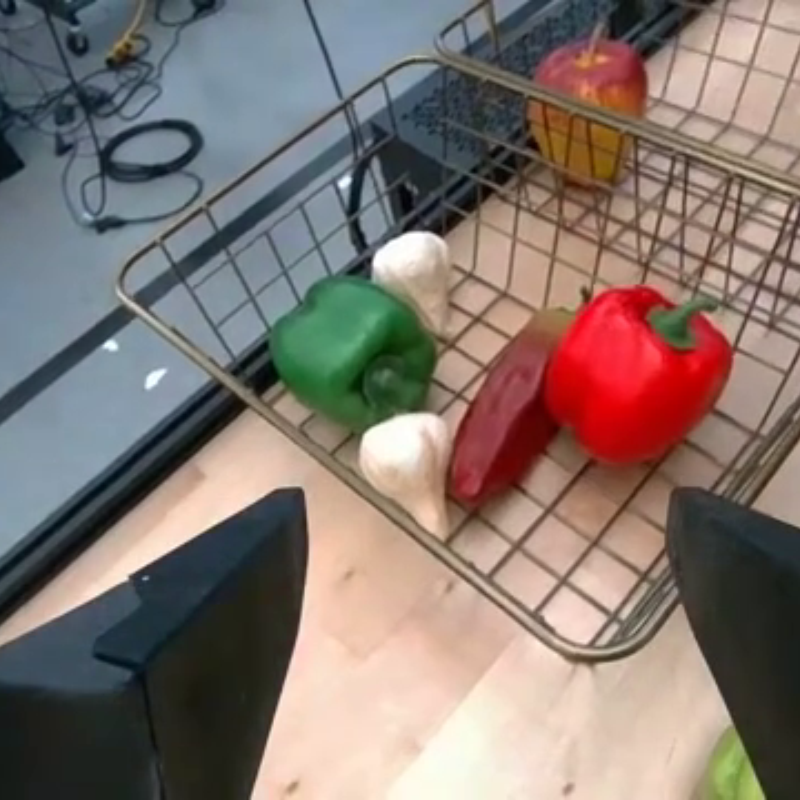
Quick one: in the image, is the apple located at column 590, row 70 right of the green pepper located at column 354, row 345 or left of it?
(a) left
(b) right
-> (b) right
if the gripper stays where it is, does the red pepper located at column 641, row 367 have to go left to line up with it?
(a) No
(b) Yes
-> (b) Yes
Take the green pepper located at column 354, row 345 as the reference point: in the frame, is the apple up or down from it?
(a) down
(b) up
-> (b) up
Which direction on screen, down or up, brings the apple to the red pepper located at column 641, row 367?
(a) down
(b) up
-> (a) down
